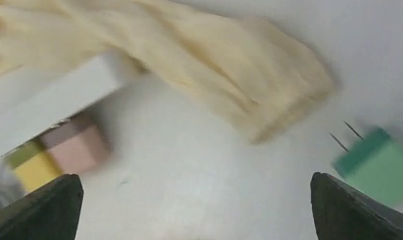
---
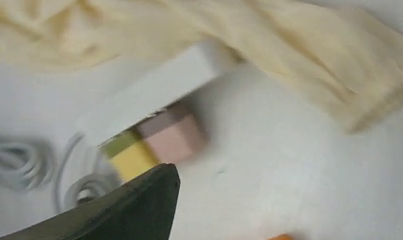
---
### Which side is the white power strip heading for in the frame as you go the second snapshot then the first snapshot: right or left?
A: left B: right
A

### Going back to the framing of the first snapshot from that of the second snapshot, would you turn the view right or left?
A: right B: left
A

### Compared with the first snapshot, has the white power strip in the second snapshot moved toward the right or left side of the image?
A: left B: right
B

